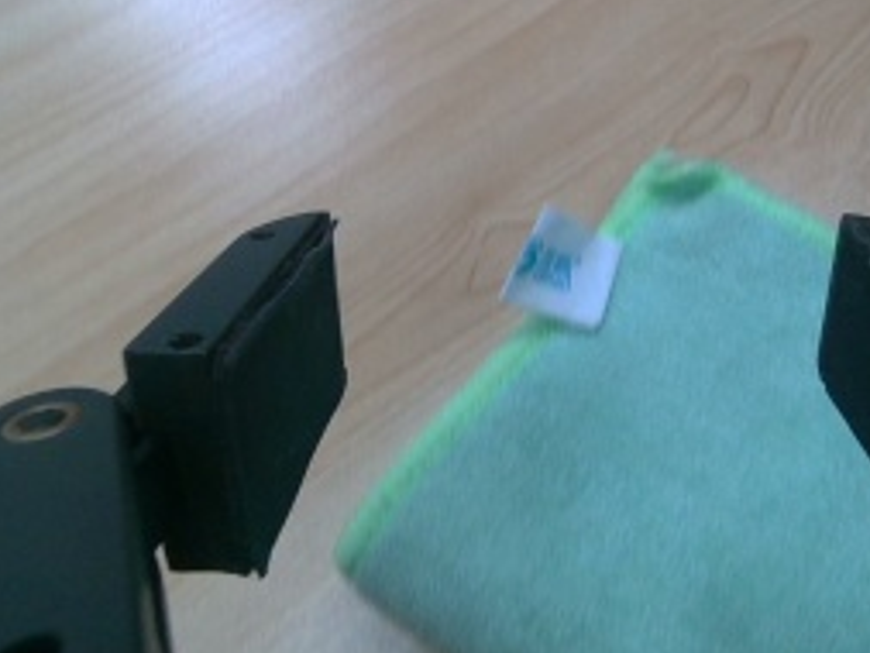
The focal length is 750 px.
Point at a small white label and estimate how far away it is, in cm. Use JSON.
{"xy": [558, 283], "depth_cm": 16.6}
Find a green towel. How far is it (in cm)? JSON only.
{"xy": [634, 524], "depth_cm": 15.0}
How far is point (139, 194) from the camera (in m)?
0.20
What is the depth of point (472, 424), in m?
0.16
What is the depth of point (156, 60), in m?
0.23
